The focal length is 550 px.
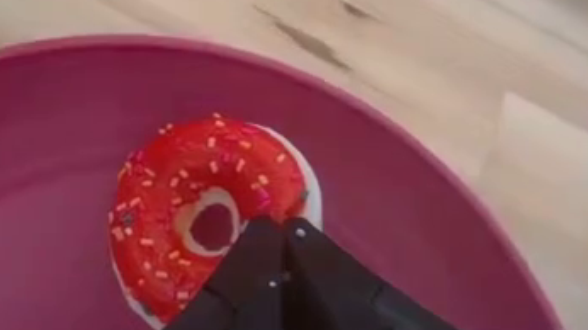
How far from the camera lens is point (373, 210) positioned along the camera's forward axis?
13.7cm

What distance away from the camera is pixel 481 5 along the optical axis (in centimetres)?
19.0

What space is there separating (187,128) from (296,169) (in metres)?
0.025

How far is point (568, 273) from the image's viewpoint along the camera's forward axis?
171 millimetres

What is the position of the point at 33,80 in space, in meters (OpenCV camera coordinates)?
(-0.060, -0.019, 0.121)

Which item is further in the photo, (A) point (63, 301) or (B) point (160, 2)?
(B) point (160, 2)

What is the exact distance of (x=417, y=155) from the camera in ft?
0.453

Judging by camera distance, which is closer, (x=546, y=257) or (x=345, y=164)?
(x=345, y=164)

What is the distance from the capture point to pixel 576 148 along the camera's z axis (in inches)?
7.27

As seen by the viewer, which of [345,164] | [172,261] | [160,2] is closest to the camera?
[172,261]

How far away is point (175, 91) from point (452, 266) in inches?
3.10

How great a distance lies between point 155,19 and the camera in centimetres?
15.4

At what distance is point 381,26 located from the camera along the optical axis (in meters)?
0.176

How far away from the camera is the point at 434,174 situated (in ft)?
0.456

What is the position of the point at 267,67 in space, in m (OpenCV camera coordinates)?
(-0.007, -0.023, 0.133)

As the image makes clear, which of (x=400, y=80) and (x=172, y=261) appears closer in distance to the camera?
(x=172, y=261)

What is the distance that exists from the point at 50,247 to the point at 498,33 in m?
0.153

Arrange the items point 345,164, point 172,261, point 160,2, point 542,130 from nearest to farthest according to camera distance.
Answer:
point 172,261, point 345,164, point 160,2, point 542,130

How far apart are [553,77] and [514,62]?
0.56 inches

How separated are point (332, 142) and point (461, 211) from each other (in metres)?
0.036

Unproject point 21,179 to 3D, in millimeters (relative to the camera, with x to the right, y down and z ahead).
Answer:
(-65, 4, 125)

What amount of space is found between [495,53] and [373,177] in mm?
78

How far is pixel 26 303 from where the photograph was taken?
0.120 meters
